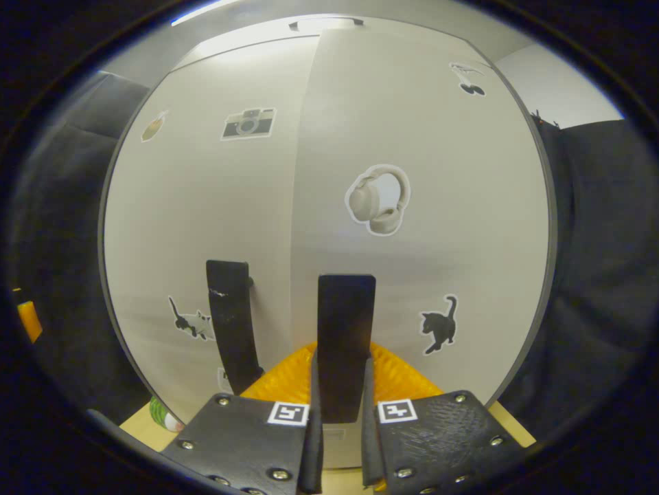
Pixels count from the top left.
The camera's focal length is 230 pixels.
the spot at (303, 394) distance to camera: 7 centimeters
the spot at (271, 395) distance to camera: 7 centimeters
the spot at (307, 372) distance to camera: 9 centimeters
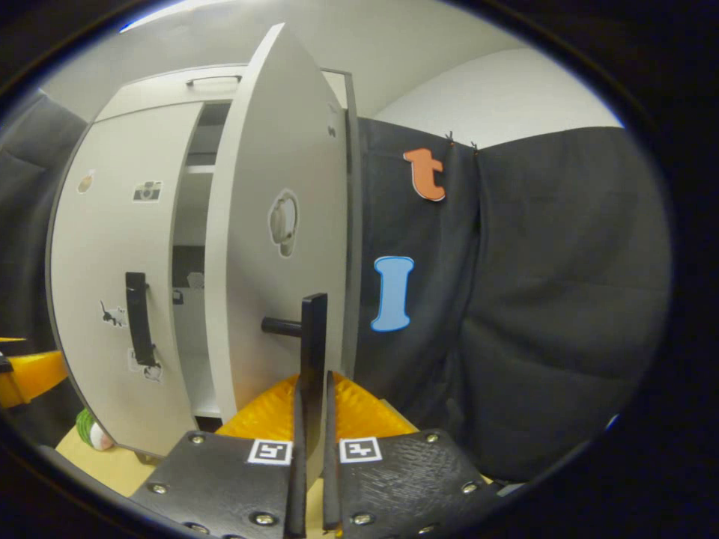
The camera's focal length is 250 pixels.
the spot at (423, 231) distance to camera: 51 centimeters
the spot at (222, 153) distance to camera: 9 centimeters
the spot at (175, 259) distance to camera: 24 centimeters
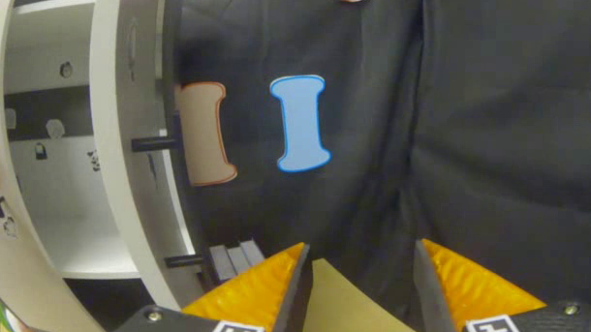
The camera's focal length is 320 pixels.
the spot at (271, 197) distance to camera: 49 centimeters
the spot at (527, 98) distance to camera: 34 centimeters
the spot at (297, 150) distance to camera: 49 centimeters
